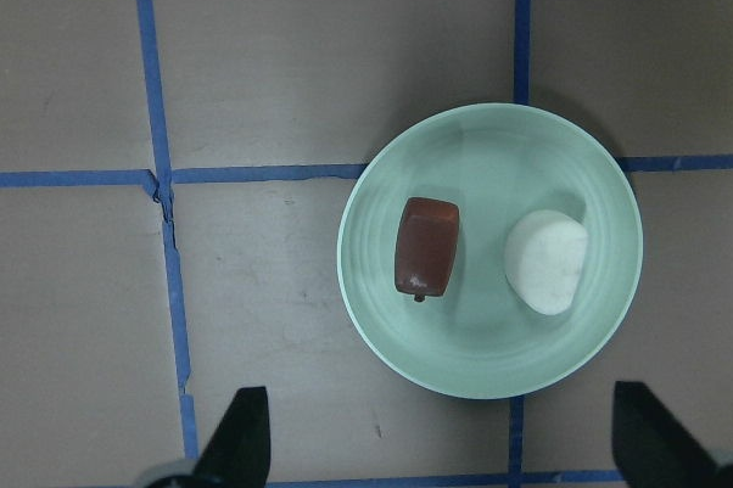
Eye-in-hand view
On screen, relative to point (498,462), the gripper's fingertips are higher.
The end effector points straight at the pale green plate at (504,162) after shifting 0.06 m right and 0.06 m up.
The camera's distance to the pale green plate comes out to 0.37 m.
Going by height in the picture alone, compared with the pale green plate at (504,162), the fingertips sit lower.
